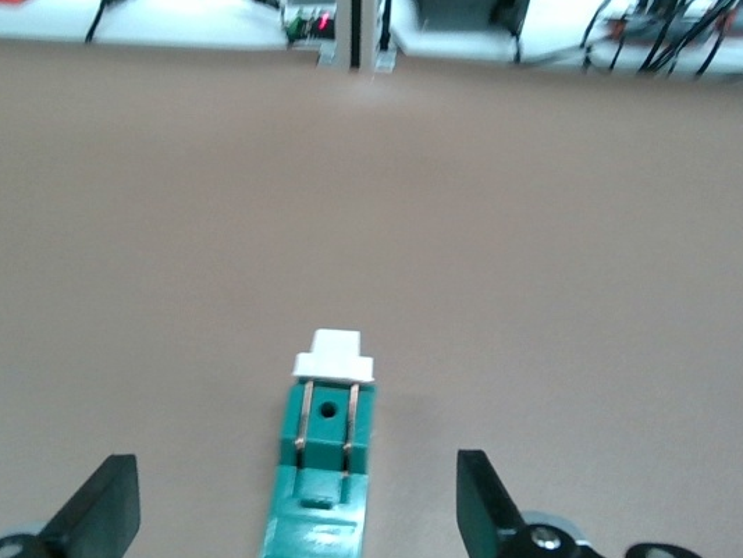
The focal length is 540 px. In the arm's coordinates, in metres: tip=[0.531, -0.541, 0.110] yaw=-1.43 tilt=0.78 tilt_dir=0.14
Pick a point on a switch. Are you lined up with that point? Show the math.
Switch: pixel (323, 477)
Spot straight below the gripper: (311, 528)
Error right in the image ≈ 0.005 m
Error up in the image ≈ 0.021 m
Image right, in the arm's axes = (cos(yaw), sin(yaw)) = (cos(-1.43), sin(-1.43)) = (0.140, -0.990)
Image up, in the arm's axes = (-sin(yaw), cos(yaw)) = (0.990, 0.140)
Move = error right × image right + error up × image up = 0.005 × (0.140, -0.990) + 0.021 × (0.990, 0.140) = (0.021, -0.002) m
Goal = tip + move = (0.531, -0.541) + (0.021, -0.002) = (0.552, -0.543) m
Distance to move = √(0.021² + (-0.002)²) = 0.021 m
Lined up (within 0.02 m)? 0.021 ≥ 0.02, so no
